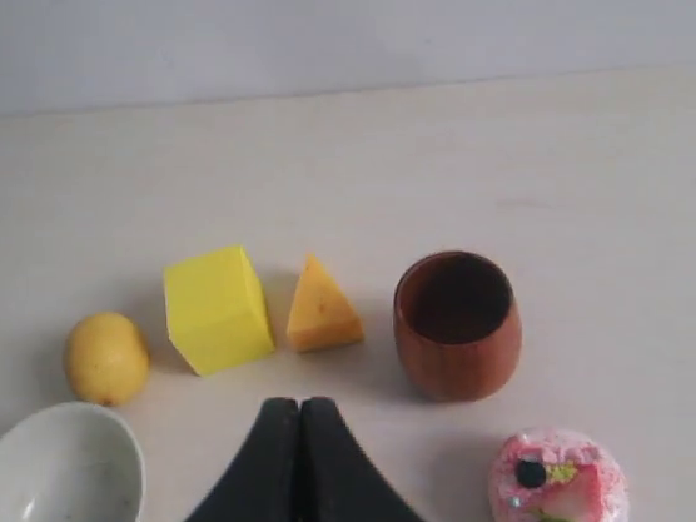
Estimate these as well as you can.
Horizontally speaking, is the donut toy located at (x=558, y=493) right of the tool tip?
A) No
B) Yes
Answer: B
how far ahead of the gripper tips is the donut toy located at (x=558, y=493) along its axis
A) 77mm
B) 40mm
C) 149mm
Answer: C
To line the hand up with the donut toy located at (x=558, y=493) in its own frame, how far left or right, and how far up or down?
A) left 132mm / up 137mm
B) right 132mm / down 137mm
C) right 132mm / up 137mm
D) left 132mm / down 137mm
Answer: B
